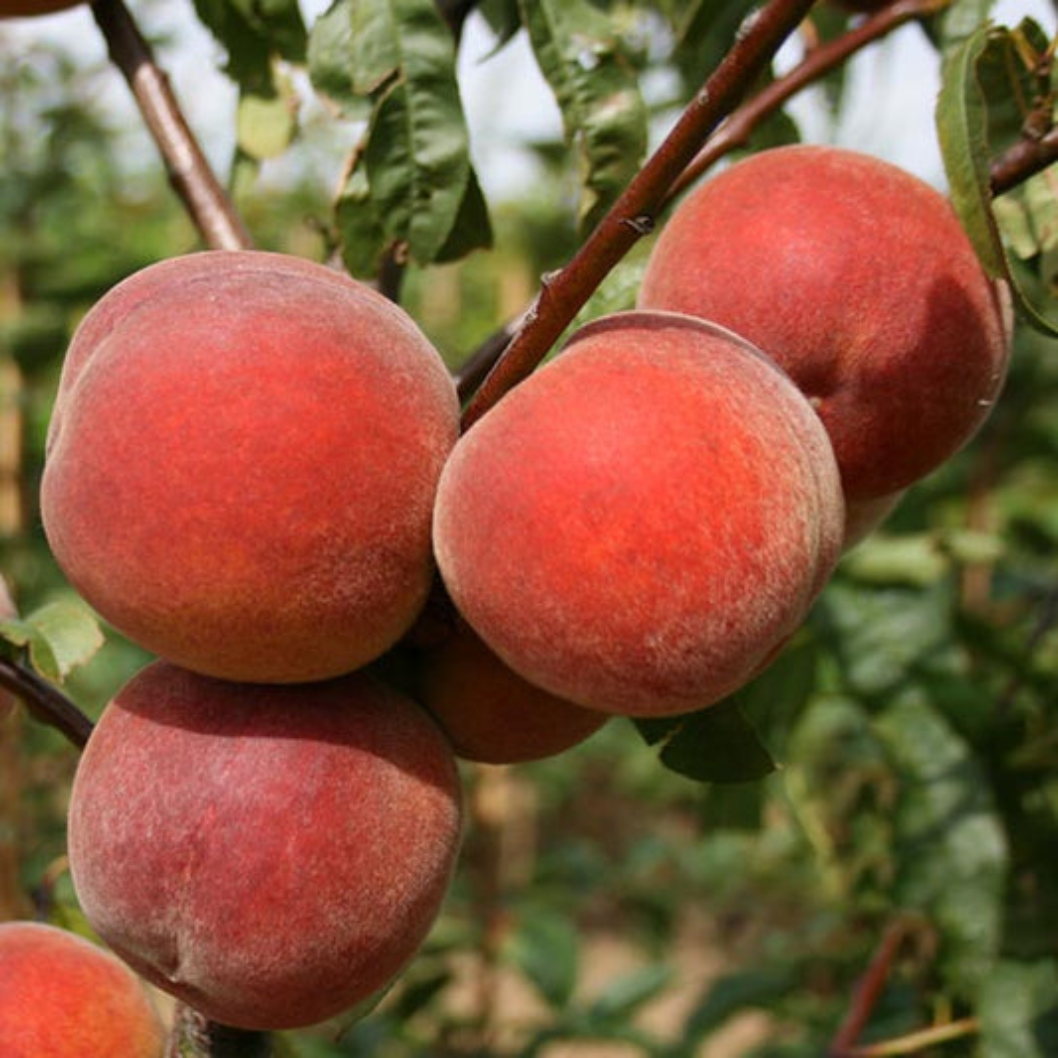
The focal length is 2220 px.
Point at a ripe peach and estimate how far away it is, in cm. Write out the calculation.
Pixel: (249, 465)
Opposite edges: (205, 255), (296, 679)
Apparent span = sqrt((296 - 205)**2 + (679 - 255)**2) = 434 px
Actual span ~ 7.5 cm
Depth = focal length * actual span / apparent span = 2220 * 7.5 / 434 = 38.4 cm
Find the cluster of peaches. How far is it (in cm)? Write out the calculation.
Pixel: (463, 552)
Opposite edges: (74, 798), (963, 235)
Apparent span = sqrt((963 - 74)**2 + (798 - 235)**2) = 1052 px
Actual span ~ 18.4 cm
Depth = focal length * actual span / apparent span = 2220 * 18.4 / 1052 = 38.8 cm
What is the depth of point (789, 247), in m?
0.430
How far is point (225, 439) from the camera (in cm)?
38.1
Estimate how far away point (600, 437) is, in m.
0.379
